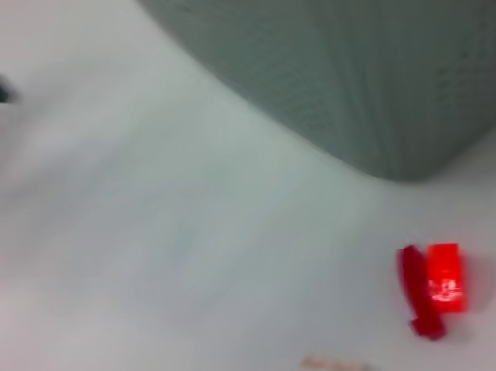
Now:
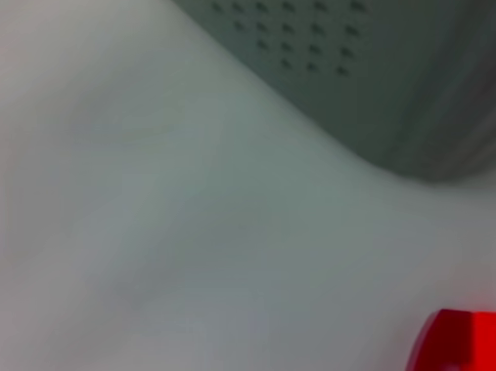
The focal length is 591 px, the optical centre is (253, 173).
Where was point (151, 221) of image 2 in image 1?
[249, 226]
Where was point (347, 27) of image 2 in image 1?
[313, 99]
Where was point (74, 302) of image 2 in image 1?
[212, 273]
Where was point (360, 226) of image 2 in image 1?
[368, 213]
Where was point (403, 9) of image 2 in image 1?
[322, 86]
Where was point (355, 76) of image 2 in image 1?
[329, 122]
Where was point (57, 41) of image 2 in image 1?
[194, 139]
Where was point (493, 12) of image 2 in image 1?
[345, 81]
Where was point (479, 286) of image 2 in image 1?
[442, 237]
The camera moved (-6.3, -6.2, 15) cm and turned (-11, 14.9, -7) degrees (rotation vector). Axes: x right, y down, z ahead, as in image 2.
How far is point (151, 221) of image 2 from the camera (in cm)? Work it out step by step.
Same point in image 1: (249, 226)
Lens distortion: small
With the camera's turn undone = (249, 226) rotated by (11, -14.9, 7) degrees = (92, 101)
Parallax in y = 101 - 221 = -120 px
Pixels from centre = 101 - 173 = -72 px
Depth = (focal length * move down - pixels from centre * move ahead) / parallax = (591 * (-6.2) - (-72) * 15) / (-120) = (-3664.2 - (-1080)) / (-120) = -2584.2 / (-120) = 21.5 cm
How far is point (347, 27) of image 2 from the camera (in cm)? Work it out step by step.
Same point in image 1: (313, 99)
Lens distortion: small
With the camera's turn undone = (313, 99) rotated by (11, -14.9, 7) degrees = (174, -23)
Parallax in x = 174 - 347 = -173 px
Pixels from centre = 174 - 253 = -79 px
Depth = (focal length * move right - pixels from centre * move ahead) / parallax = (591 * (-6.3) - (-79) * 15) / (-173) = (-3723.3 - (-1185)) / (-173) = -2538.3 / (-173) = 14.7 cm
